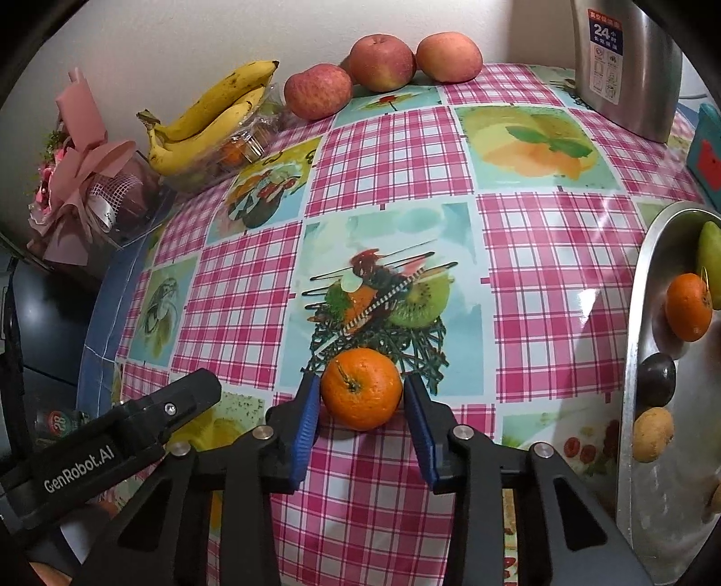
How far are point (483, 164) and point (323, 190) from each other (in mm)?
123

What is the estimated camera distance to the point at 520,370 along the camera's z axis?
0.11 metres

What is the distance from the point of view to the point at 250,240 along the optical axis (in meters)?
0.21

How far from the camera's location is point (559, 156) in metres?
0.14

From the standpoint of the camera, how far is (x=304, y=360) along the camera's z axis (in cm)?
15.7

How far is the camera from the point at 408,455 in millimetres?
118

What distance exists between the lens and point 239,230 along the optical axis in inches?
8.91

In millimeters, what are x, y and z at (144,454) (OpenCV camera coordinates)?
(-79, 53, 68)

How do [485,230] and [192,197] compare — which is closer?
[485,230]

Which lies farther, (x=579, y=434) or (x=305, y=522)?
(x=305, y=522)

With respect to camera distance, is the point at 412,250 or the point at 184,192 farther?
the point at 184,192

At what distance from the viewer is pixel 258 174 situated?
257 millimetres

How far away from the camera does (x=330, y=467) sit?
129 mm

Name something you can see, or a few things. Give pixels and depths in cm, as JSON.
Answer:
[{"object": "mandarin", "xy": [360, 388], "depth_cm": 11.0}]

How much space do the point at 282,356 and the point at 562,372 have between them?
0.513ft

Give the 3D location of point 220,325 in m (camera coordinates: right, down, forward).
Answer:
(-0.108, 0.012, 0.196)

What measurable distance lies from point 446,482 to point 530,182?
0.579 ft

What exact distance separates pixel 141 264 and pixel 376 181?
0.37 metres
